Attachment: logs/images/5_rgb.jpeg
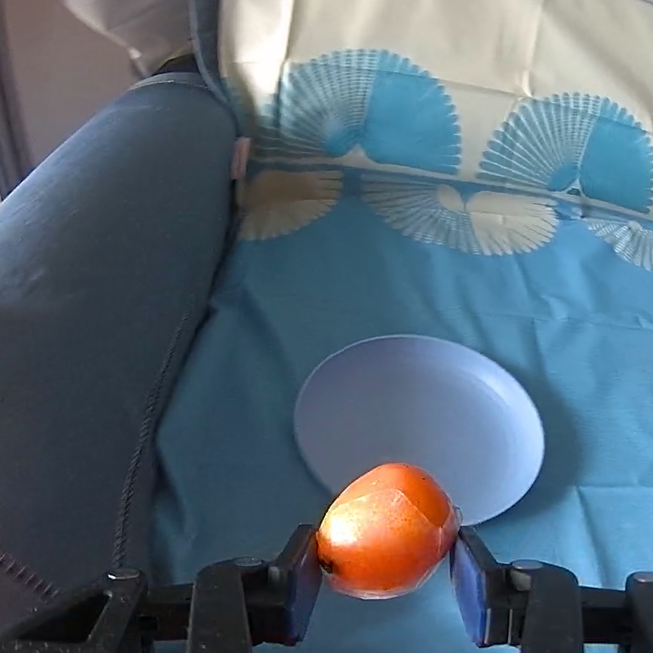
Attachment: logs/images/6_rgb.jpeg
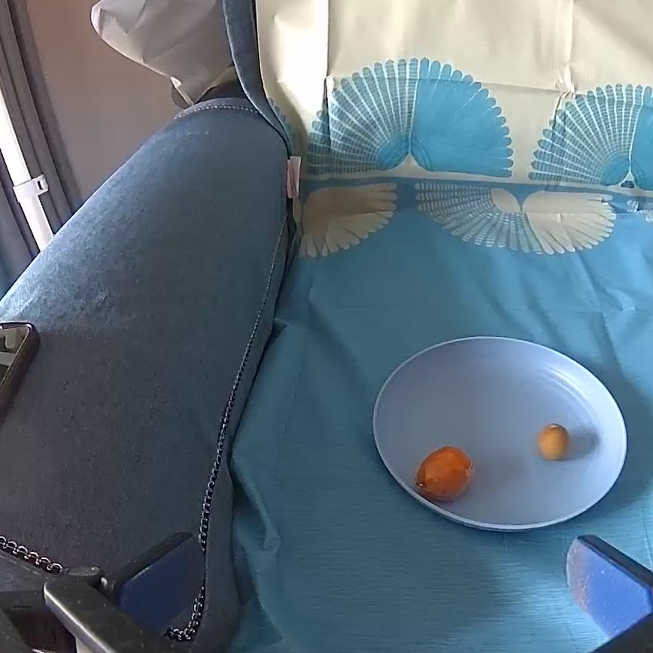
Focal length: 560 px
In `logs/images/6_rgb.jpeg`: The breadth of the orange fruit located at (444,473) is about 1.7 inches.
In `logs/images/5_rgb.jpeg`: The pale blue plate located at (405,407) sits 18.8 inches from the camera.
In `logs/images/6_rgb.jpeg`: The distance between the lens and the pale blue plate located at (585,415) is 17.6 inches.
